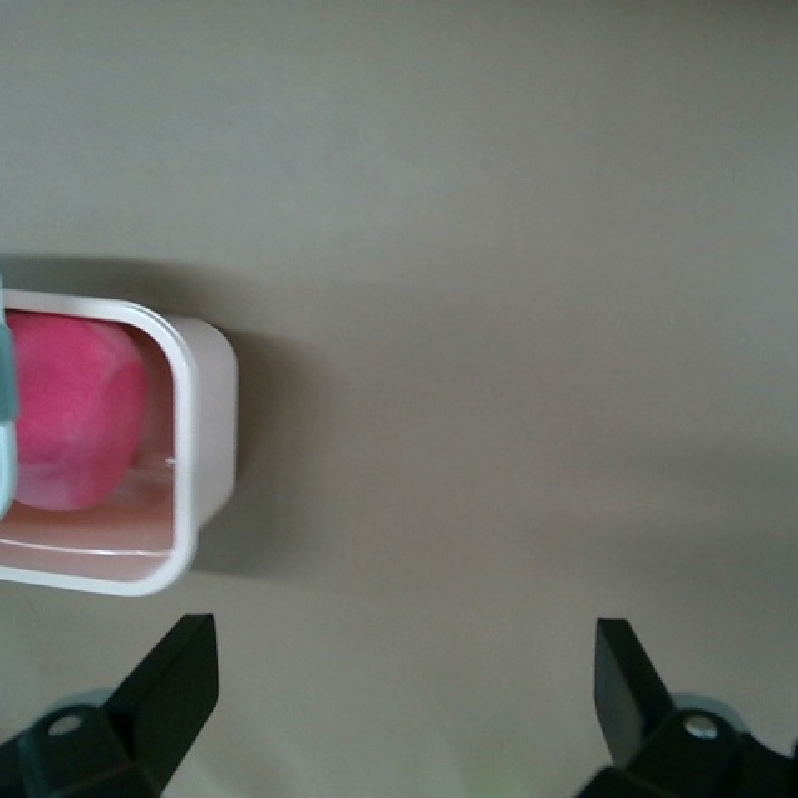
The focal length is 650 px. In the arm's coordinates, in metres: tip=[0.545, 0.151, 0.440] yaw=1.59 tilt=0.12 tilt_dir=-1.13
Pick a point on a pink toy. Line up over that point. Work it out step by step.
Pink toy: at (80, 369)
Where the gripper would land: (493, 387)
Offset right in the picture ≈ -0.303 m
Offset up in the picture ≈ 0.034 m
Picture right, in the arm's axes = (cos(yaw), sin(yaw)) = (cos(1.59), sin(1.59)) = (-0.019, 1.000)
Picture up, in the arm's axes = (-sin(yaw), cos(yaw)) = (-1.000, -0.019)
Move = offset right × picture right + offset up × picture up = -0.303 × (-0.019, 1.000) + 0.034 × (-1.000, -0.019) = (-0.028, -0.304) m
Goal = tip + move = (0.545, 0.151) + (-0.028, -0.304) = (0.517, -0.153) m
Distance to move = √((-0.028)² + (-0.304)²) = 0.305 m
Already lined up (within 0.02 m)? 0.305 ≥ 0.02, so no
